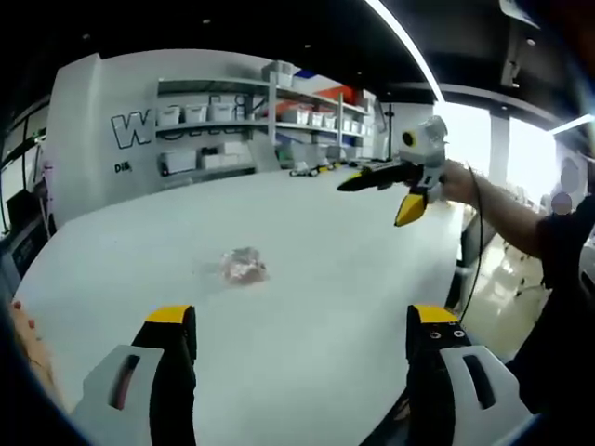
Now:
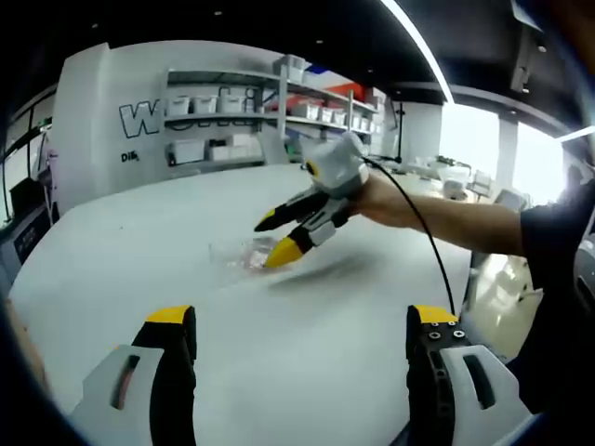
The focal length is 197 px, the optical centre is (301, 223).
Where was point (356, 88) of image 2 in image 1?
[346, 91]
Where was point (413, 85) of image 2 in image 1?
[403, 85]
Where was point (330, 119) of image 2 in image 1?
[320, 123]
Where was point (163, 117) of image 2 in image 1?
[154, 127]
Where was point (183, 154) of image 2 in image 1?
[175, 164]
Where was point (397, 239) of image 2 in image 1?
[379, 244]
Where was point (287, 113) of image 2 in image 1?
[277, 119]
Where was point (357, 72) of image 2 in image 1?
[347, 76]
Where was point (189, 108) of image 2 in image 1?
[179, 117]
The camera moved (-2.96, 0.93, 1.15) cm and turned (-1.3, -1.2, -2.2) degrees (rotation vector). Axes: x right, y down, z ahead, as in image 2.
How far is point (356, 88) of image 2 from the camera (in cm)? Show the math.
Same point in image 1: (346, 91)
Lens distortion: too large to triangulate
Depth by eye ≈ 349.4 cm
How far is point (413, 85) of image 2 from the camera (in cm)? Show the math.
Same point in image 1: (403, 85)
Lens distortion: too large to triangulate
Depth by eye ≈ 336.6 cm
